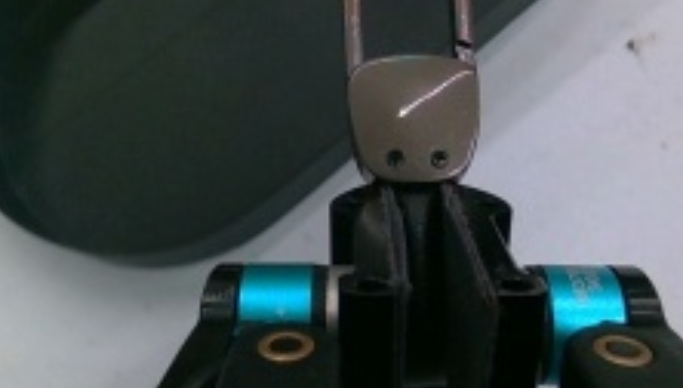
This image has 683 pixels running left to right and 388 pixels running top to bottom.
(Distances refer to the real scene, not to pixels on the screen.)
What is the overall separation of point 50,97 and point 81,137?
0.080ft

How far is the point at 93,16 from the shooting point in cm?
29.8

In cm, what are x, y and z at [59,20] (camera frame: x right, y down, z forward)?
(-12.4, -7.7, 29.8)

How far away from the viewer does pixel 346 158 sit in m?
0.26

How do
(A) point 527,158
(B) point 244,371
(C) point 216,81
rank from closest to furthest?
1. (B) point 244,371
2. (A) point 527,158
3. (C) point 216,81

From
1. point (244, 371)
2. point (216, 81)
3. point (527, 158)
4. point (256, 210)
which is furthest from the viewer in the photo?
point (216, 81)

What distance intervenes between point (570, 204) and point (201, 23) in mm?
173

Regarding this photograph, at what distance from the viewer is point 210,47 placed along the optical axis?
0.950 ft

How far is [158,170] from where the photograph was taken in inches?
10.87

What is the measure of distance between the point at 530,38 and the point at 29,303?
9.11 inches

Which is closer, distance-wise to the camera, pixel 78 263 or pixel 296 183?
pixel 296 183

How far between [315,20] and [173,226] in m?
0.11

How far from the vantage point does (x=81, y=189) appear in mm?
277

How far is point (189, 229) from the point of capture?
267 mm

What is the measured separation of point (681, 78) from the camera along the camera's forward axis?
0.27 meters

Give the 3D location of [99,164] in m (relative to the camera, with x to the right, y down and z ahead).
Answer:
(-0.100, -0.012, 0.280)

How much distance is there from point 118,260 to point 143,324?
0.03 meters

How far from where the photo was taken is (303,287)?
3.31 inches

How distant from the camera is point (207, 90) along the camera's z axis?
0.28 m

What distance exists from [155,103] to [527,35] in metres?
0.16

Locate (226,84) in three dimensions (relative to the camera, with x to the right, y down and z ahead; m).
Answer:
(-0.049, -0.046, 0.284)

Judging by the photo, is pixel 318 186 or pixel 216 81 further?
pixel 216 81

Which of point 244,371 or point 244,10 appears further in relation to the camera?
point 244,10
